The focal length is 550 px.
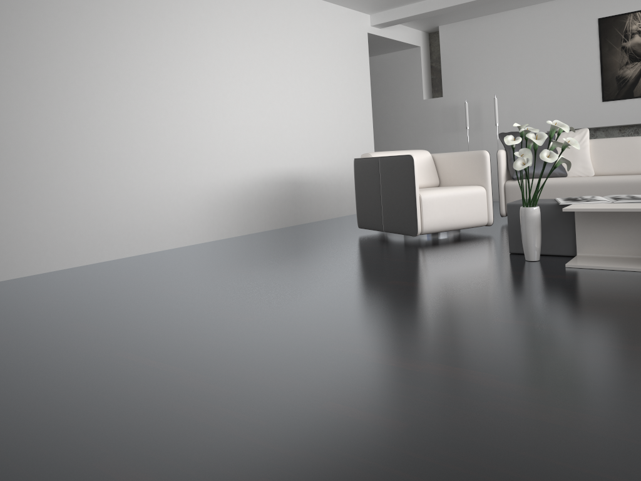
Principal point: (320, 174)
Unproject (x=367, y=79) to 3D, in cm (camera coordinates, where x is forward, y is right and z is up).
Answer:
(699, 60, 120)

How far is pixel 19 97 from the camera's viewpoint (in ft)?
12.1

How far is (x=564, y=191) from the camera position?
4638 mm

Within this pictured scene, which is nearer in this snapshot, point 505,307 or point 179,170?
point 505,307

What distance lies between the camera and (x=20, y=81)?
370 cm

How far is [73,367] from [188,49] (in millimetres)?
3443

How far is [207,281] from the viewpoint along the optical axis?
3.15m

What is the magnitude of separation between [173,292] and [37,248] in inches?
55.9

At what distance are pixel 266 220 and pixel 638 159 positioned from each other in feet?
11.3

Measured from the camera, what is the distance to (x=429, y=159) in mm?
4892

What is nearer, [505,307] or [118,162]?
[505,307]

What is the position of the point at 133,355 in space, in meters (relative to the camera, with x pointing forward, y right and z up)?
(1.94, -0.66, -0.64)

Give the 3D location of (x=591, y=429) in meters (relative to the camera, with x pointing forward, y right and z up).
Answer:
(1.24, 0.61, -0.57)

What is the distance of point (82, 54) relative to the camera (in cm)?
405

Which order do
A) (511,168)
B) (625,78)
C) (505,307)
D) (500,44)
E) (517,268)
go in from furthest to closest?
1. (500,44)
2. (625,78)
3. (511,168)
4. (517,268)
5. (505,307)

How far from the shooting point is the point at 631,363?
159cm

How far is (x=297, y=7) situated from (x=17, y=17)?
298 centimetres

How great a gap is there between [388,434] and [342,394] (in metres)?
0.25

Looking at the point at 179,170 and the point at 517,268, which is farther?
the point at 179,170

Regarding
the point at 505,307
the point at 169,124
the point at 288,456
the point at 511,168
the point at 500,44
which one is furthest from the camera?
the point at 500,44

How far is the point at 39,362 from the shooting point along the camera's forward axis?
6.29 ft

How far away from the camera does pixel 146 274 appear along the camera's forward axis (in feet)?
11.5

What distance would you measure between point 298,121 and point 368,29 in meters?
1.91
